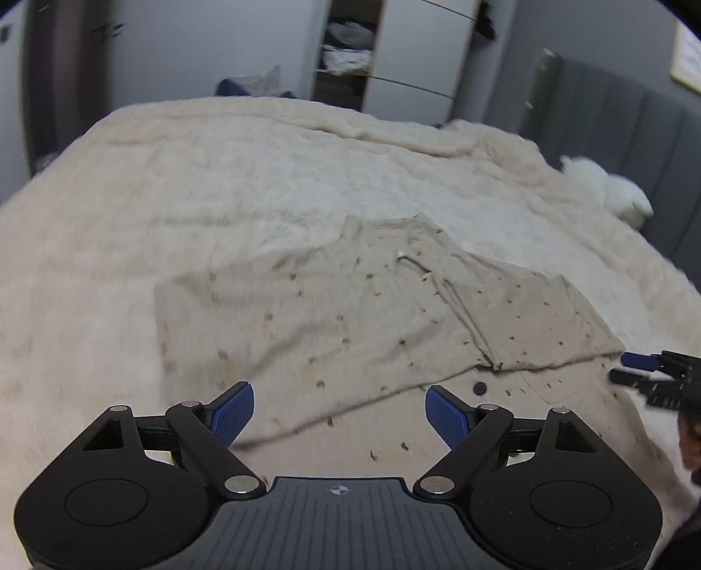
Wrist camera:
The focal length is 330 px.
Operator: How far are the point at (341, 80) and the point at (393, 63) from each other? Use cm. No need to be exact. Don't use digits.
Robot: Thirty-five centimetres
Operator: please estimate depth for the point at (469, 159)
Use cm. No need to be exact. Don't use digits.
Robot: One hundred eleven centimetres
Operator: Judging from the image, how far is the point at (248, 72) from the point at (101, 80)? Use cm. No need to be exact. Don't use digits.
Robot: One hundred twelve centimetres
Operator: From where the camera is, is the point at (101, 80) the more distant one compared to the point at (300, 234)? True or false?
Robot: True
